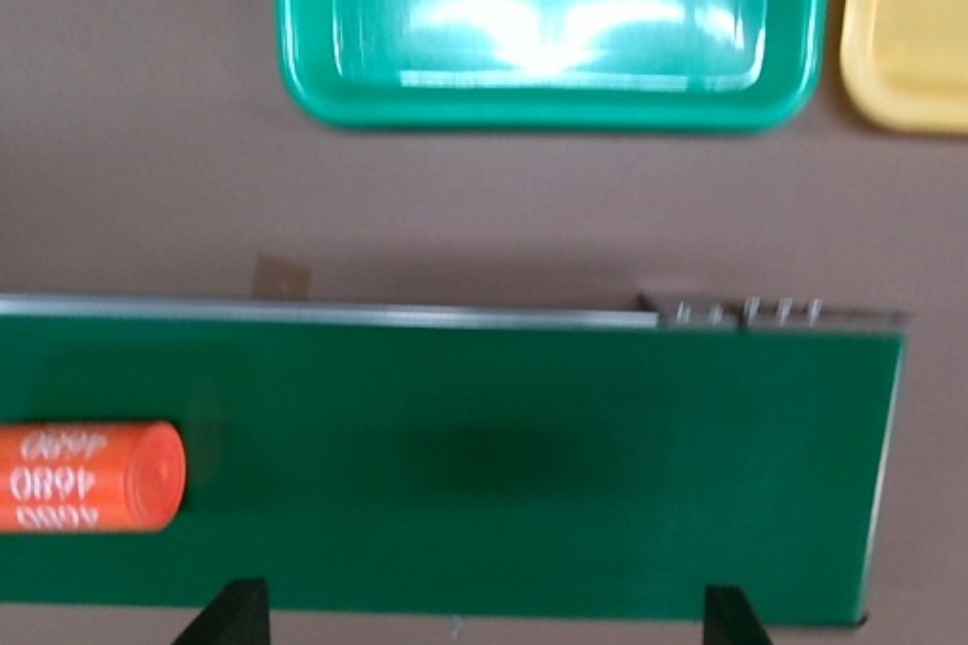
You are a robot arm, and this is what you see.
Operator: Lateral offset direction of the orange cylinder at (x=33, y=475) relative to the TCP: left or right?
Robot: I'd say left.
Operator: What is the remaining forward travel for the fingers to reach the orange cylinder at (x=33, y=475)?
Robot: Close to 14.2cm.
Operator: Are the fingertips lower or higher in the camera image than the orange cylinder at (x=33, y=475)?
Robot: The fingertips are lower in the camera image.
